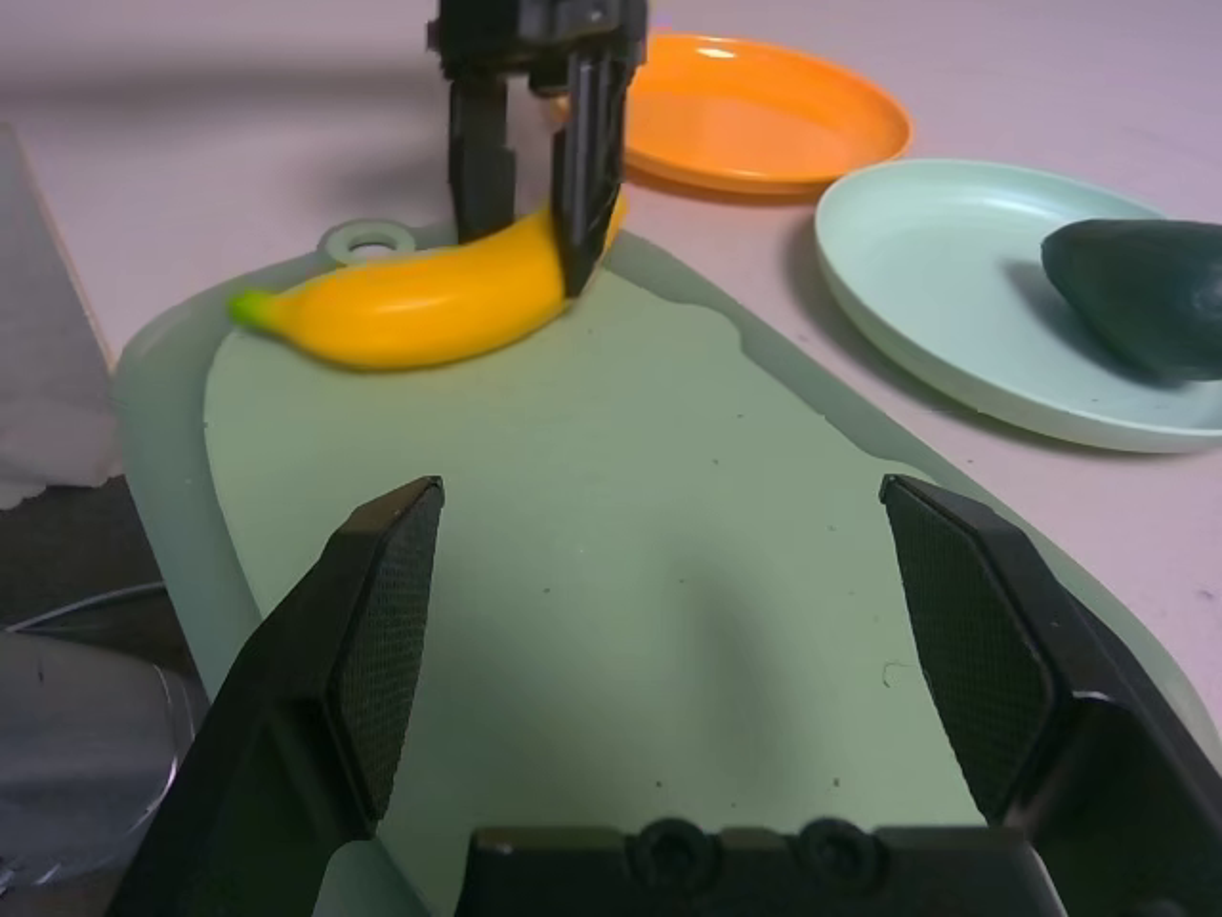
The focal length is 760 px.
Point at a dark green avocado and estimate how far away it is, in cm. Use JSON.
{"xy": [1142, 277], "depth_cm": 25.9}
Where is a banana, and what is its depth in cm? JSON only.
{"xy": [464, 300], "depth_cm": 25.0}
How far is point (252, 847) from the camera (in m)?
0.07
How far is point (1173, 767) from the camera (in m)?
0.07
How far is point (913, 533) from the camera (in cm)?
11.4
